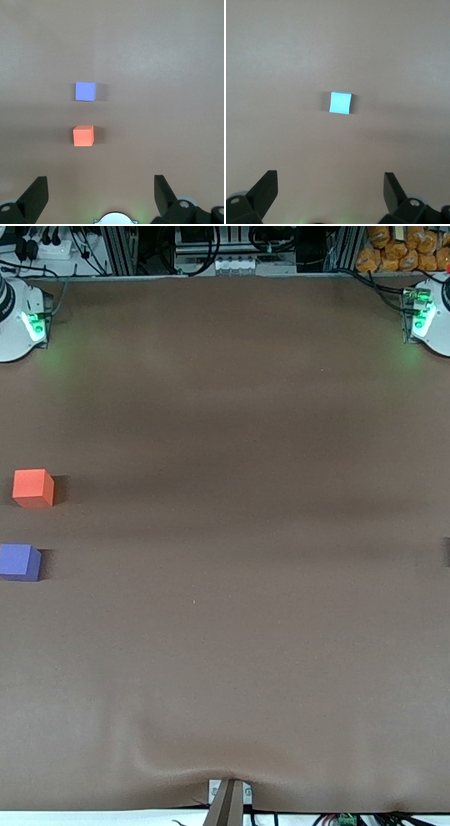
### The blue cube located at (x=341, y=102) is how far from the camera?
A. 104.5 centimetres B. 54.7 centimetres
B

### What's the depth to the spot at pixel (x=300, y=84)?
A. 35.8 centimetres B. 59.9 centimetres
B

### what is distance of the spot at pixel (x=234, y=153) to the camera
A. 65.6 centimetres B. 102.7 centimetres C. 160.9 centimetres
A

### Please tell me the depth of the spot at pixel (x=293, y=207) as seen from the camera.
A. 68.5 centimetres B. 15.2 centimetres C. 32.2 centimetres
A

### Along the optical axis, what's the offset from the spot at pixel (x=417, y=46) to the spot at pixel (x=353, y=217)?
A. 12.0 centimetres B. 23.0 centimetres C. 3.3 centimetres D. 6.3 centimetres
A

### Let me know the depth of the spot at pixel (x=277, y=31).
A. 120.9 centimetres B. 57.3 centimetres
B

